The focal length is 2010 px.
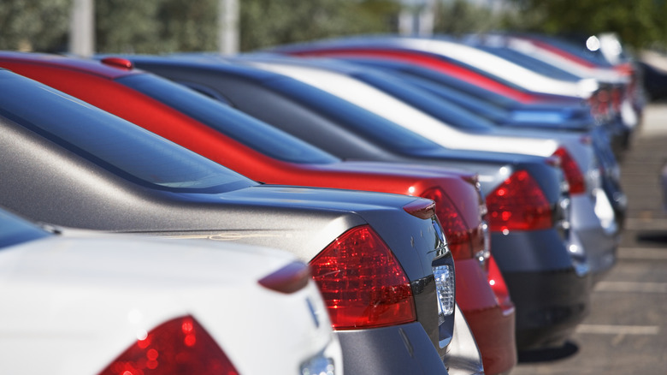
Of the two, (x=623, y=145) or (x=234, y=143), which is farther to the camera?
(x=623, y=145)

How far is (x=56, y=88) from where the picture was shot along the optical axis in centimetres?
816

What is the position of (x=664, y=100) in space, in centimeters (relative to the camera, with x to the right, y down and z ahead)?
(1075, -281, 6526)

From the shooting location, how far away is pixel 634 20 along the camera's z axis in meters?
68.0

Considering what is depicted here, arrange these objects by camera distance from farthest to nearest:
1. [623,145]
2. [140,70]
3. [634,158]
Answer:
[634,158] → [623,145] → [140,70]

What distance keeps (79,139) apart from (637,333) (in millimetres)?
7505

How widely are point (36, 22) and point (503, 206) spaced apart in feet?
49.3

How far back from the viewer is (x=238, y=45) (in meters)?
38.9

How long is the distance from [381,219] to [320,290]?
31 cm

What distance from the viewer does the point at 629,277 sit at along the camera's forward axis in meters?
16.5

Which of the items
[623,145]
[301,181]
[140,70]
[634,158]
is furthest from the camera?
[634,158]

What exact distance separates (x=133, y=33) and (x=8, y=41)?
6.49 m

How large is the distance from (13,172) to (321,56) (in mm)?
14359

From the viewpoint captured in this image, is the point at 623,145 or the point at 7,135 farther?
the point at 623,145

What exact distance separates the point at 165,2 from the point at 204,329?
2978 cm

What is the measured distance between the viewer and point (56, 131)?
6081mm

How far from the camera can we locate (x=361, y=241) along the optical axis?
218 inches

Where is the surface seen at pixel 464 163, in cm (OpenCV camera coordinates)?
(63, -11, 960)

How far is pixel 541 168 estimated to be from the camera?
992cm

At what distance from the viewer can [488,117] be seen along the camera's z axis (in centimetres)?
1569

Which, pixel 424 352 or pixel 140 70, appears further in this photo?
pixel 140 70

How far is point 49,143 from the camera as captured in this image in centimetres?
582

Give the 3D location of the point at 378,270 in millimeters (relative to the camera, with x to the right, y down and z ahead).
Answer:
(124, 231, 5577)
